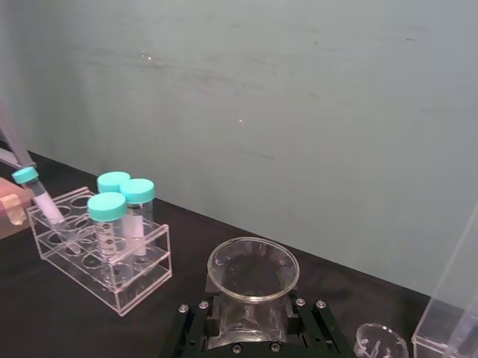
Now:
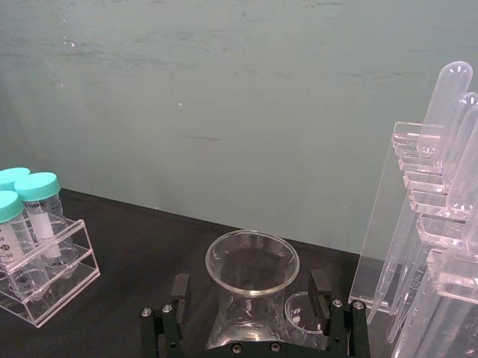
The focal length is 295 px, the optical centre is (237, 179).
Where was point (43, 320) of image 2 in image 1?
[126, 310]
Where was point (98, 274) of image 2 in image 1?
[170, 275]
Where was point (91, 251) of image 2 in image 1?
[168, 254]
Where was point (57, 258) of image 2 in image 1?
[142, 256]
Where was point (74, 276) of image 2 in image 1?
[151, 274]
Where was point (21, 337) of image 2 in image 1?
[108, 322]
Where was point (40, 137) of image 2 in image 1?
[106, 137]
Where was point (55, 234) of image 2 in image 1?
[145, 235]
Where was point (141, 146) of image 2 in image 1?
[197, 156]
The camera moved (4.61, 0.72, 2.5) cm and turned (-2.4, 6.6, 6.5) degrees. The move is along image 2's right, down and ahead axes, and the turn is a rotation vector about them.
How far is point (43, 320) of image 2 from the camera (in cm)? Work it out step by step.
Same point in image 1: (126, 310)
Lens distortion: small
With the camera's turn undone = (126, 310) rotated by (2.4, -6.6, -6.5) degrees = (104, 315)
Shift in x = 104 - 43 = 61 px
Pixels from centre = 104 - 237 = -133 px
Depth = (focal length · move right - pixels from centre · move ahead) / shift = (295 · 4.61 - (-133) · 2.5) / 61 = (1359.95 - (-332.5)) / 61 = 1692.45 / 61 = 27.7 cm
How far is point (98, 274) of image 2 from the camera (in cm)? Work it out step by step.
Same point in image 1: (170, 275)
Lens distortion: small
With the camera's turn undone = (170, 275) rotated by (2.4, -6.6, -6.5) degrees = (145, 273)
Shift in x = 145 - 98 = 47 px
Pixels from centre = 145 - 237 = -92 px
Depth = (focal length · move right - pixels from centre · move ahead) / shift = (295 · 4.61 - (-92) · 2.5) / 47 = (1359.95 - (-230)) / 47 = 1589.95 / 47 = 33.8 cm
